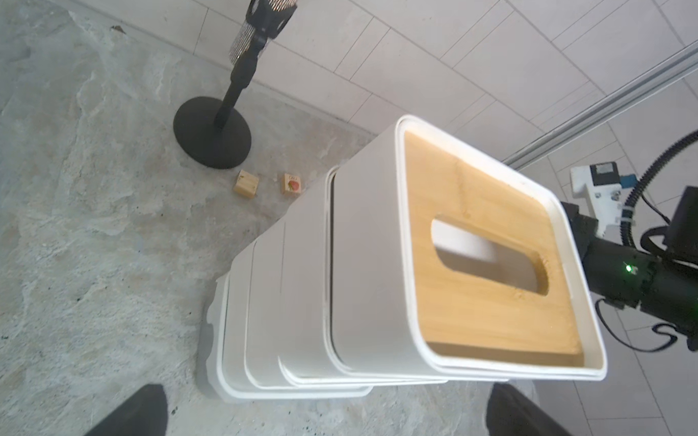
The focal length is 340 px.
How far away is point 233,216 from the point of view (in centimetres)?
46.3

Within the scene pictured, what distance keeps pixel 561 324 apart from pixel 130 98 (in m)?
0.521

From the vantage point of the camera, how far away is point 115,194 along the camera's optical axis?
383 mm

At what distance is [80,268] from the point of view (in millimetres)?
337

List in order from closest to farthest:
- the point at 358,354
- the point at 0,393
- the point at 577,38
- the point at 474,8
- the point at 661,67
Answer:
the point at 358,354 → the point at 0,393 → the point at 474,8 → the point at 577,38 → the point at 661,67

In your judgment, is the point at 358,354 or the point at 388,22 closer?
the point at 358,354

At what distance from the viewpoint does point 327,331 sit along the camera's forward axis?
183mm

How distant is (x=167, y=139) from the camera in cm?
44.6

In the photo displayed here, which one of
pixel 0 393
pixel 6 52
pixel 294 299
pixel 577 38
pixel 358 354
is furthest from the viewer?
pixel 577 38

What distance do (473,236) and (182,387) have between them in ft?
1.075

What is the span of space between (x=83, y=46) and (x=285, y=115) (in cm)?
29.9

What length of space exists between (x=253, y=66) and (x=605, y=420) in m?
0.863

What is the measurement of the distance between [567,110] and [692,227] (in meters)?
0.501

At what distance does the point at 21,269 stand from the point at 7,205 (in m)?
0.064

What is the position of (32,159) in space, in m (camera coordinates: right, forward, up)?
(-0.340, 0.345, 0.060)

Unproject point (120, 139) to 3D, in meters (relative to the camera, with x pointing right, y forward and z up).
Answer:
(-0.288, 0.408, 0.093)

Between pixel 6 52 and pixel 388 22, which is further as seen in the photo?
pixel 388 22

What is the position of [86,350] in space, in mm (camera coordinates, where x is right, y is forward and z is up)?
(-251, 318, -117)

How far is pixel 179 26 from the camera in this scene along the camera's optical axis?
0.513 m

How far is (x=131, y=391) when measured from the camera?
0.328 m

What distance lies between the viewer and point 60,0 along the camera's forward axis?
0.422 meters

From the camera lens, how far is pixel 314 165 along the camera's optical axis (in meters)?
0.594
